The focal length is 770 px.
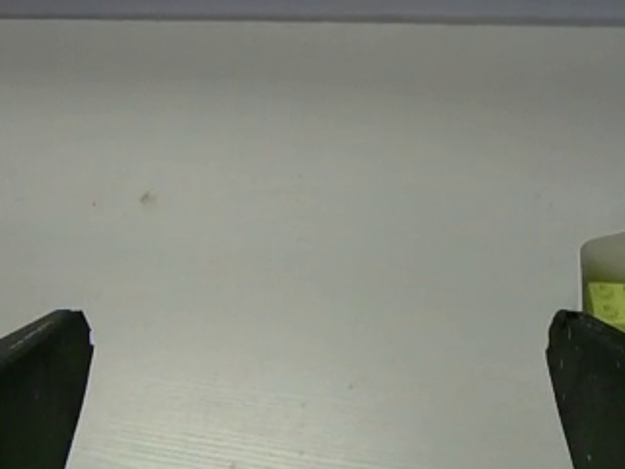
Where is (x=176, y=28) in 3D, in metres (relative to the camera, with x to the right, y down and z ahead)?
(-0.151, -0.229, 0.845)

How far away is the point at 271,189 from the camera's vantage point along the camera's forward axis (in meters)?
0.668

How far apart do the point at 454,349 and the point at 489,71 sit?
11.61 inches

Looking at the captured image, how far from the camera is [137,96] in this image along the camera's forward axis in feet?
2.570

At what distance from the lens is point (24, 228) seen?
696 millimetres

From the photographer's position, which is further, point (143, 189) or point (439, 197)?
point (143, 189)

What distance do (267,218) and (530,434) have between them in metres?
0.275

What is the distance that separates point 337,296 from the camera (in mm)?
587

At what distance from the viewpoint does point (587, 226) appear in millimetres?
583

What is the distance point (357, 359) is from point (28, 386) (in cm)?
44.1

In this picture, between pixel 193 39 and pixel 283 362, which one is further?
pixel 193 39

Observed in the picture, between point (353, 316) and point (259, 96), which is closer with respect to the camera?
point (353, 316)

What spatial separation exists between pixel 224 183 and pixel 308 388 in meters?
0.221

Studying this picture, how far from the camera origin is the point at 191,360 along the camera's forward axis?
22.68 inches

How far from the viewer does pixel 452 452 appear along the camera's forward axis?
19.56 inches

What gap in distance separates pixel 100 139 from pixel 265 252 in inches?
9.42

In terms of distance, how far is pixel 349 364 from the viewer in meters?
0.549

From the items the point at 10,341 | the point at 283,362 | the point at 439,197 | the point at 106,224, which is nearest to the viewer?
the point at 10,341

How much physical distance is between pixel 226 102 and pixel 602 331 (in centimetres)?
65.8

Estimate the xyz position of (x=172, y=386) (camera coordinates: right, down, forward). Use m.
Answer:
(-0.103, 0.111, 0.566)

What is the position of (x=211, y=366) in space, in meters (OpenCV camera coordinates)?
(-0.075, 0.098, 0.569)

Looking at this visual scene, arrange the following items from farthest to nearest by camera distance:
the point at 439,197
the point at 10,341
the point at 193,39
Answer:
the point at 193,39 → the point at 439,197 → the point at 10,341

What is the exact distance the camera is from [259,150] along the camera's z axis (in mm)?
700
